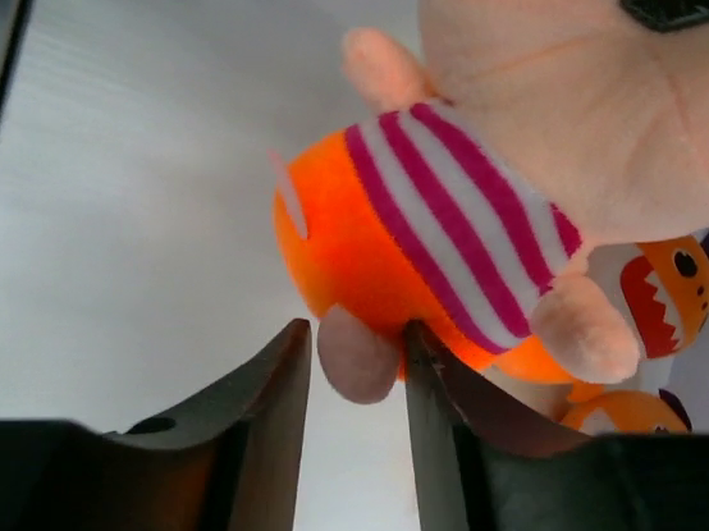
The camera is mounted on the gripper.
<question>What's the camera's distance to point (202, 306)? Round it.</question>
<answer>28 cm</answer>
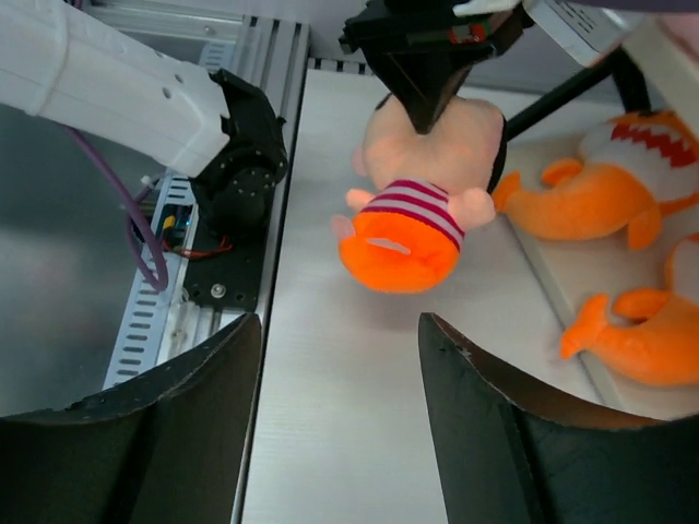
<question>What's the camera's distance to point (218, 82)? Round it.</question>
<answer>32 cm</answer>
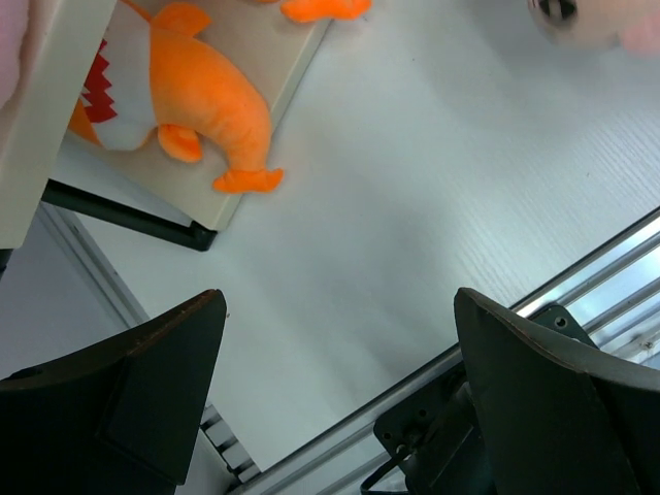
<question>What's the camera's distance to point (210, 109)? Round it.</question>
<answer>30 cm</answer>
